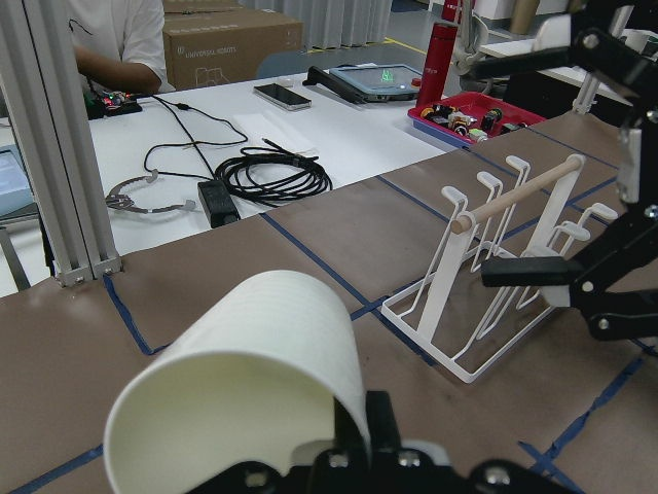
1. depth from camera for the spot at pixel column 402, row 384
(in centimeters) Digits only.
49.4
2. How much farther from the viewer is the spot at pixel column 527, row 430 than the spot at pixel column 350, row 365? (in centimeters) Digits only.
31.8
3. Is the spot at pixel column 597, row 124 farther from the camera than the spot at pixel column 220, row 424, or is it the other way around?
spot at pixel column 597, row 124
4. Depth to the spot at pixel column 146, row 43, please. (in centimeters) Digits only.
141.7
